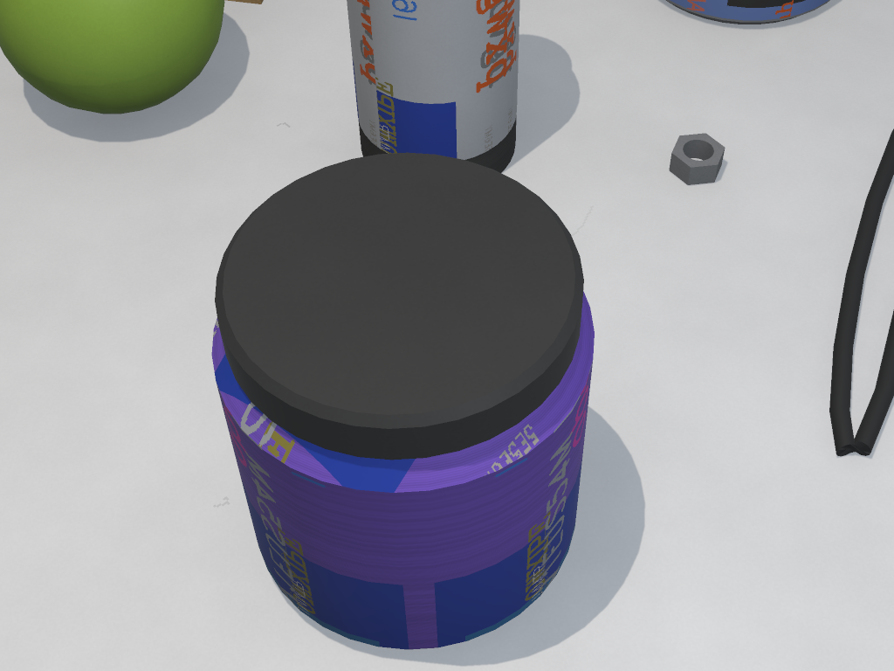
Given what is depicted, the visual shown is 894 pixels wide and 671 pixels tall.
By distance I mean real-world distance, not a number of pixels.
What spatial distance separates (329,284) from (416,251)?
21mm

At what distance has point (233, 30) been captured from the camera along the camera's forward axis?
0.499 metres

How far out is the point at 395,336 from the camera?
0.271m

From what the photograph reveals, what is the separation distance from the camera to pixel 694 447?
371mm

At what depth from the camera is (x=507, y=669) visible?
32.9 centimetres

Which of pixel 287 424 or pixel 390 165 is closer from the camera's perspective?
pixel 287 424

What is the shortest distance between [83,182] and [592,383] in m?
0.192

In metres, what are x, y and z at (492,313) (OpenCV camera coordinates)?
(0.010, -0.005, 0.275)

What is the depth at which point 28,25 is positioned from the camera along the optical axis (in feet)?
1.377

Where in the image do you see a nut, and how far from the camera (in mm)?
(698, 150), 445 mm

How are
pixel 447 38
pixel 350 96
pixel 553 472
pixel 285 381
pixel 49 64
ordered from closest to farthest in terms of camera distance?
pixel 285 381
pixel 553 472
pixel 447 38
pixel 49 64
pixel 350 96

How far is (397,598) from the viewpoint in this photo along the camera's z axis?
1.004 ft

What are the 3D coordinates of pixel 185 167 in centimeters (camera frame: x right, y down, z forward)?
(-9.1, -5.9, 45.0)

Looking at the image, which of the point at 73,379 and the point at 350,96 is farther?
the point at 350,96

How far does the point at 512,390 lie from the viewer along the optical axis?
263 millimetres

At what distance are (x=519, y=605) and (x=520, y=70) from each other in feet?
0.743

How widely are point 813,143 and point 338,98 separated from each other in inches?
6.70

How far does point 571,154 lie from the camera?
45.1 cm
